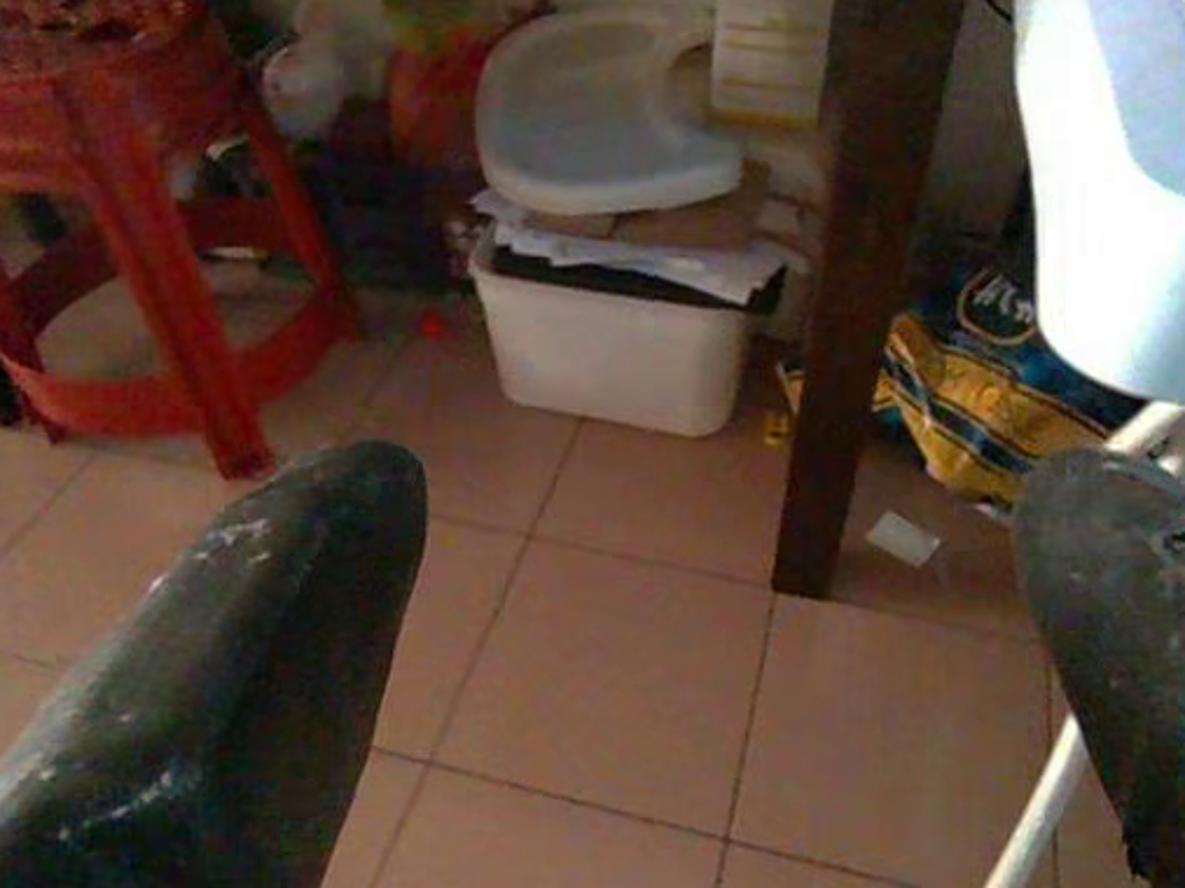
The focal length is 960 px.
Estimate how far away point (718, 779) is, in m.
0.850
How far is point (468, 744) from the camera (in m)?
0.873
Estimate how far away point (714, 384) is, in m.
1.075
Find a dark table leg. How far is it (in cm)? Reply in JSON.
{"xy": [905, 1], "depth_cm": 56.0}
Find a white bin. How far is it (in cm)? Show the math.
Location: (650, 363)
Opposite edges: (488, 318), (737, 388)
Span in pixels = sqrt((737 - 488)^2 + (388 - 318)^2) = 259 px
Real span: about 29.3 cm
Depth = focal length * real span / span in pixels = 960 * 29.3 / 259 = 108.6 cm
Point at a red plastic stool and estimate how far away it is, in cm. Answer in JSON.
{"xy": [80, 87], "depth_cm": 84.4}
